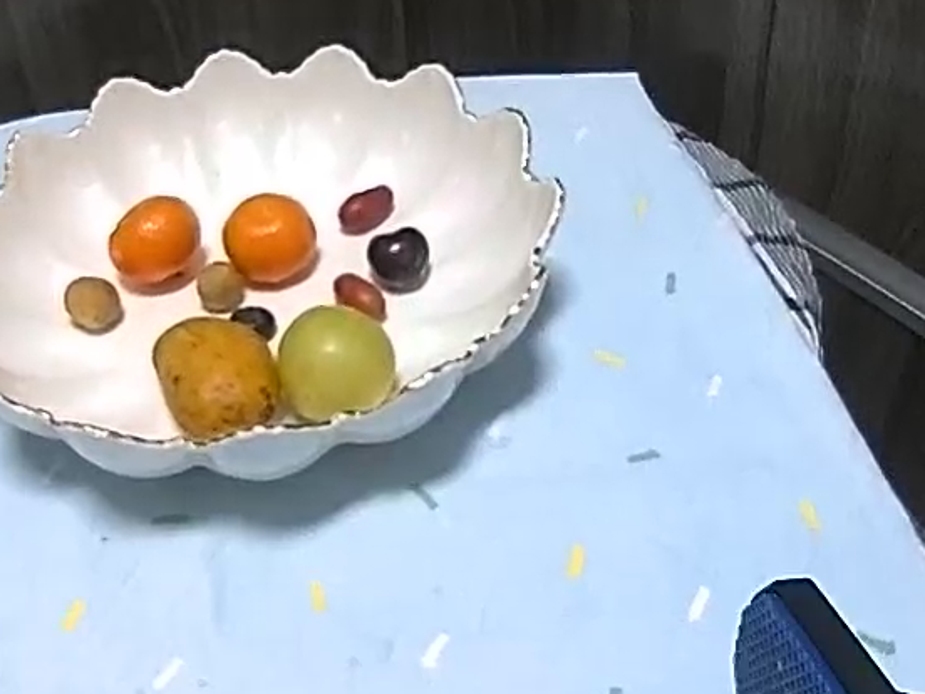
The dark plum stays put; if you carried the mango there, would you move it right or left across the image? Right
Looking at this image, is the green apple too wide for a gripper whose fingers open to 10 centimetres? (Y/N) N
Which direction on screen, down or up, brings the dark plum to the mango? Down
